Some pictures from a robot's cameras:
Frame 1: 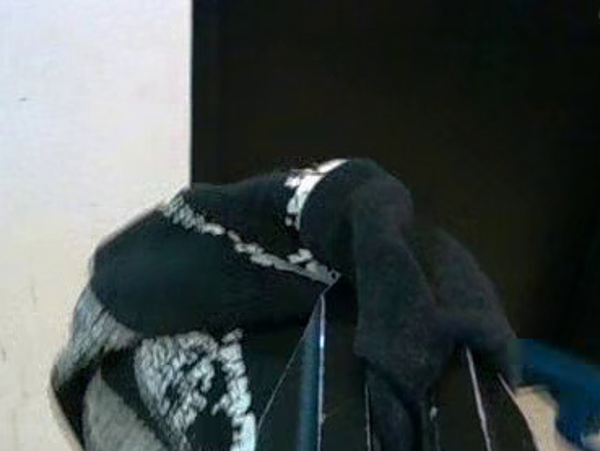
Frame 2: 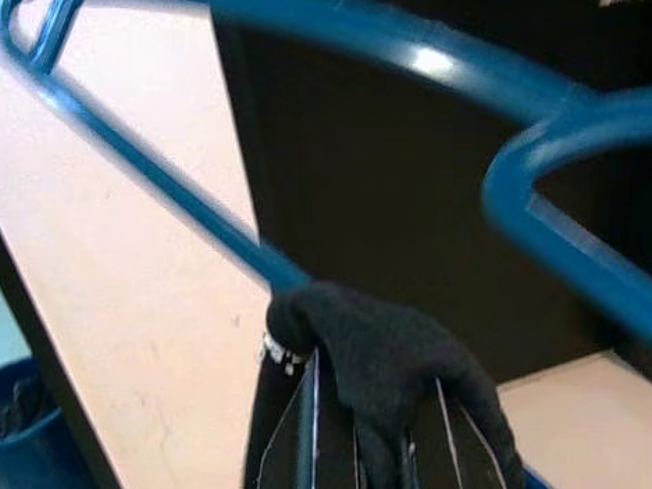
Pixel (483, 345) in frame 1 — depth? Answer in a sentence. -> The range from the camera to pixel (483, 345) in frame 1 is 8.2 centimetres.
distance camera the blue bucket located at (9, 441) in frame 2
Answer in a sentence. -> The range from the camera to the blue bucket located at (9, 441) in frame 2 is 97.1 centimetres.
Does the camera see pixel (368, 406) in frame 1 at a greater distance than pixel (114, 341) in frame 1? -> No.
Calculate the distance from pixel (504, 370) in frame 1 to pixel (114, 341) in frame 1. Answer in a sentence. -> The distance from pixel (504, 370) in frame 1 to pixel (114, 341) in frame 1 is 10.4 centimetres.
